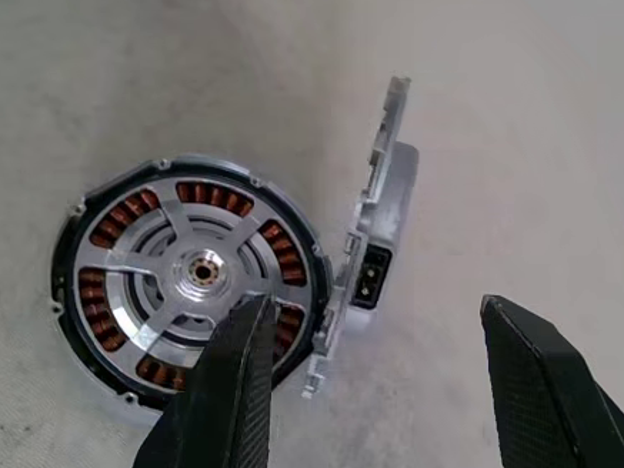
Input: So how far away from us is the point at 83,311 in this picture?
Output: Looks like 175 millimeters.
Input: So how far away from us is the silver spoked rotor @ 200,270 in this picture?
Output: Looks like 190 millimeters.
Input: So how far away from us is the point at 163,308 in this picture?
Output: Looks like 181 millimeters.
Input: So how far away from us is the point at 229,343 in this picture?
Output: Looks like 84 millimeters.
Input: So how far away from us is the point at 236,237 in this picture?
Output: Looks like 196 millimeters.
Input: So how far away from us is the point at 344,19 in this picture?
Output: Looks like 314 millimeters.
